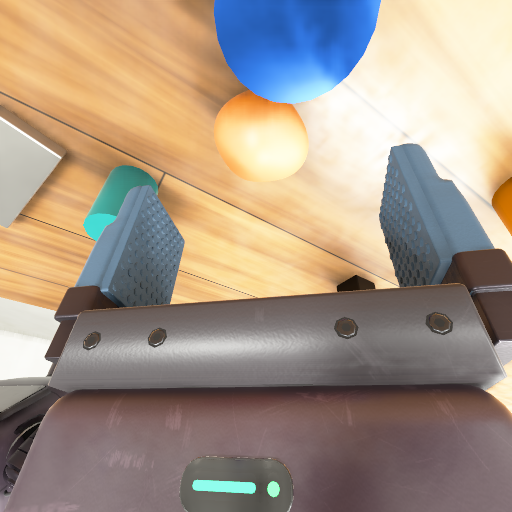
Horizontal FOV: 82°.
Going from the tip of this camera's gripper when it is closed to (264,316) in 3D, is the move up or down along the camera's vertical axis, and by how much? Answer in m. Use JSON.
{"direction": "down", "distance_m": 0.038}

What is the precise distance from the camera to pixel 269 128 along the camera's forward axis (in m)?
0.17

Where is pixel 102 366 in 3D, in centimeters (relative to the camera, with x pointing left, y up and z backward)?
(3.6, -2.6, -6.8)

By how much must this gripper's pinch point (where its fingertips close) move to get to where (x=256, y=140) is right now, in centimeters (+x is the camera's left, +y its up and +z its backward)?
(0.6, 4.4, -4.2)

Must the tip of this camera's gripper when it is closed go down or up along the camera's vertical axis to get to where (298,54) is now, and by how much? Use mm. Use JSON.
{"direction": "up", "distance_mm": 56}

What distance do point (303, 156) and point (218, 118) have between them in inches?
2.30

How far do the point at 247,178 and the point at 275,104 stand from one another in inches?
1.92

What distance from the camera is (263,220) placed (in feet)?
1.00

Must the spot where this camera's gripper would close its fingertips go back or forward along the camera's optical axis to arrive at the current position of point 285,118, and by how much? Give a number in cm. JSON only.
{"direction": "forward", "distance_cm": 4.2}

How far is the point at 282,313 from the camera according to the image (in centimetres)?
6.6

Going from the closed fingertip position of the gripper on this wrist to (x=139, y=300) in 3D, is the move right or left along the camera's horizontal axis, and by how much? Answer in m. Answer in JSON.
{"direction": "left", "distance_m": 0.049}

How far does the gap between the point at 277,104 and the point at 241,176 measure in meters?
0.05

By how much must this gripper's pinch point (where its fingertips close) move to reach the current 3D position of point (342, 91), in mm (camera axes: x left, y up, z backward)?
(-54, 90, -73)

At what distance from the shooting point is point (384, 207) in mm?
122

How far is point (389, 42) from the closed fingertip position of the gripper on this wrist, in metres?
0.14

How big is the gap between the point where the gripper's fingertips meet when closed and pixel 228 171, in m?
0.14

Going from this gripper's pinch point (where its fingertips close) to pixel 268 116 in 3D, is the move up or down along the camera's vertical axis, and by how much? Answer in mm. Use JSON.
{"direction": "up", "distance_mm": 56}

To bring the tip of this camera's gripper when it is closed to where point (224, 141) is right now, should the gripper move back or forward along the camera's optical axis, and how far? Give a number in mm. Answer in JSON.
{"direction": "forward", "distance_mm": 52}

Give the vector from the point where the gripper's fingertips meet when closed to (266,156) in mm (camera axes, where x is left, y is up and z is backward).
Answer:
(0, 36, -48)

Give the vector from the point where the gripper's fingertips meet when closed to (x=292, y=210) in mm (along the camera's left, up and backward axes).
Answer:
(-31, 22, -163)
